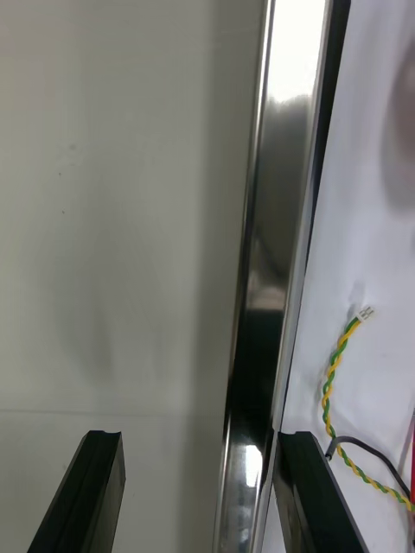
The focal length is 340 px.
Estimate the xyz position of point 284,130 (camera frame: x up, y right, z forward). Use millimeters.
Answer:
(28, 16, 64)

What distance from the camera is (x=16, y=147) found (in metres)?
0.095

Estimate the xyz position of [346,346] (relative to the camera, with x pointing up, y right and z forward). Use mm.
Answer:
(-22, 47, 108)

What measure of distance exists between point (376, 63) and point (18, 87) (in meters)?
0.092

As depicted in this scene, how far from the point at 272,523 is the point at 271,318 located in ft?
0.352

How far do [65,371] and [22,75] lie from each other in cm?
9.2

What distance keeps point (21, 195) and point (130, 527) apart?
5.50 inches

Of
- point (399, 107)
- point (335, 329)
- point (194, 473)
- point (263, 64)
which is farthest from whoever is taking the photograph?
point (194, 473)

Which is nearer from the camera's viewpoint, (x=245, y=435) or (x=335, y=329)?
(x=245, y=435)

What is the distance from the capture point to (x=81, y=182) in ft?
0.319

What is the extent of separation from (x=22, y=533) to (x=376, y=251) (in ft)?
0.597

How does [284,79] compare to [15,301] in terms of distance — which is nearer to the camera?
[284,79]

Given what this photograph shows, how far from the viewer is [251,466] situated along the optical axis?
0.294ft

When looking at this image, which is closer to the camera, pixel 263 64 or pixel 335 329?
pixel 263 64

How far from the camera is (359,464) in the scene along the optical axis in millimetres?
124

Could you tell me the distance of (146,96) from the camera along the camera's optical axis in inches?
3.51

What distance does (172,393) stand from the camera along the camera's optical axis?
0.120 meters

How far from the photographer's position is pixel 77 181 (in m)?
0.097

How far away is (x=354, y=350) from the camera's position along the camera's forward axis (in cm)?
10.9

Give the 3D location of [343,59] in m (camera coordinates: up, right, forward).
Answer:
(0.053, 0.035, 0.082)

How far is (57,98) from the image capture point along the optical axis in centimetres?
9.0

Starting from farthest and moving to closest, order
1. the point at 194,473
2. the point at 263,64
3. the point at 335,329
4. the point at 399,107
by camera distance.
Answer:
the point at 194,473 → the point at 335,329 → the point at 399,107 → the point at 263,64

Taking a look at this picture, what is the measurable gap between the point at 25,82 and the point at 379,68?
9.1 cm
